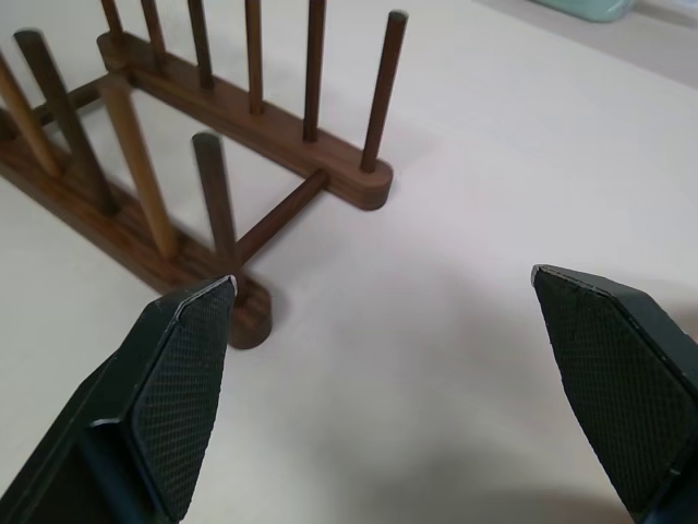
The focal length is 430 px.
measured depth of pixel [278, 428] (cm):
16.0
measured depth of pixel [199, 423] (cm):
7.8
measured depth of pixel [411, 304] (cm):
19.7
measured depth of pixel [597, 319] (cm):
7.8
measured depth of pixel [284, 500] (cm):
14.6
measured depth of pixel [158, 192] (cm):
16.1
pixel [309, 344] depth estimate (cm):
18.2
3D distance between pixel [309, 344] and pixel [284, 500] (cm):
5.9
